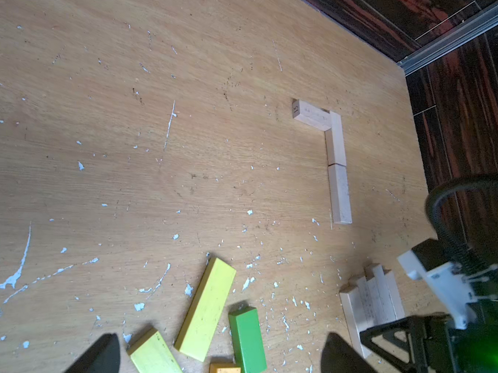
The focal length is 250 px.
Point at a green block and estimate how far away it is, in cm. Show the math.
Location: (249, 351)
Endpoints: (233, 346), (262, 340)
Size in the image = √((262 - 233)² + (346 - 340)²) = 30 px
Physical size ≈ 3.3 cm
Distance from the camera = focal length · physical size / size in the image = 250 · 3.3 / 30 = 27.5 cm
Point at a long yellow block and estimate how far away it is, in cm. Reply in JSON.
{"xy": [195, 335], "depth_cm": 23.6}
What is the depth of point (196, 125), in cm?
29.5
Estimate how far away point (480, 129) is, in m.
0.580
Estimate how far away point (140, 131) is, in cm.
25.8
